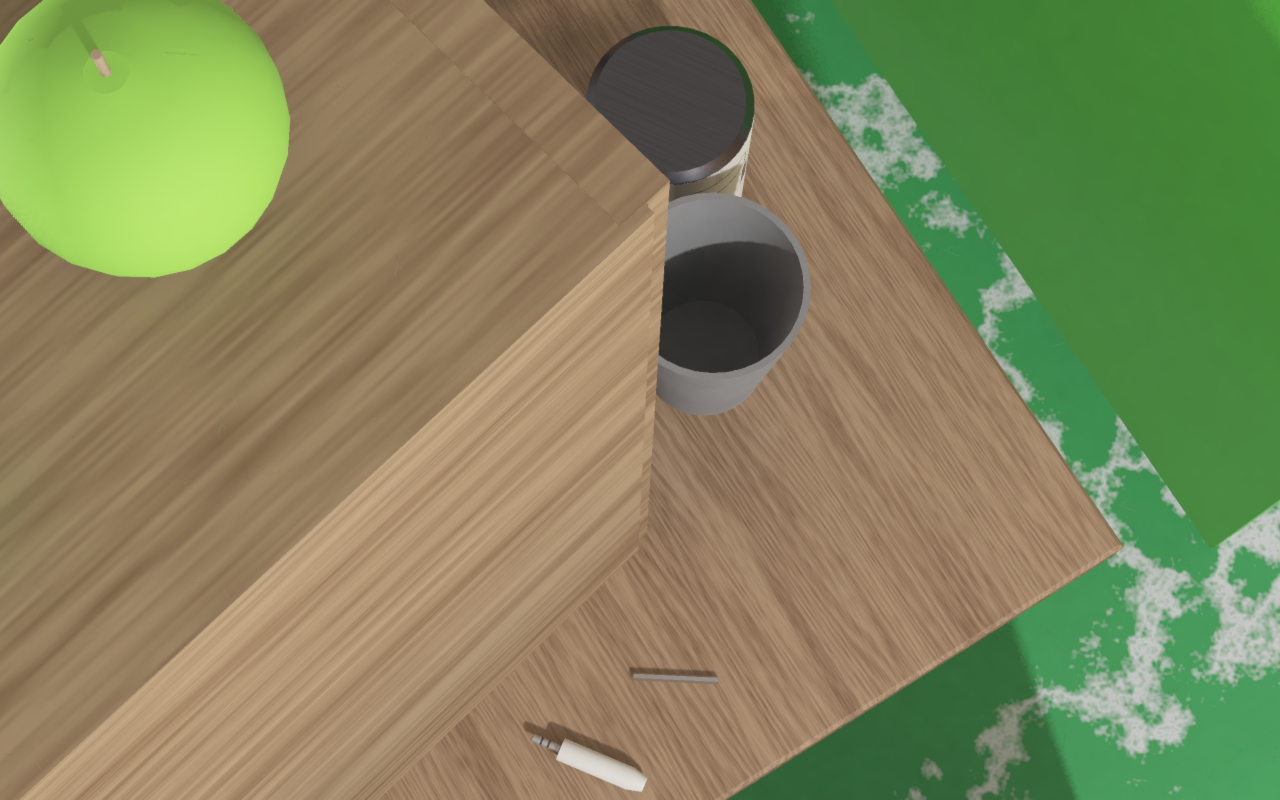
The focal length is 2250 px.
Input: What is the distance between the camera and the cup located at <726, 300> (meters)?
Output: 1.060
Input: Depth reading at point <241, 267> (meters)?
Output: 0.576
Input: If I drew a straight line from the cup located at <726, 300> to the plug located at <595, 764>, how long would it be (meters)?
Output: 0.225
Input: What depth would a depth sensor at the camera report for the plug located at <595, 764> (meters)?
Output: 1.004
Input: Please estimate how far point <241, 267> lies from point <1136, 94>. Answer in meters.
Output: 0.953
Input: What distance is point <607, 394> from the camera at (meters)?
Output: 0.712
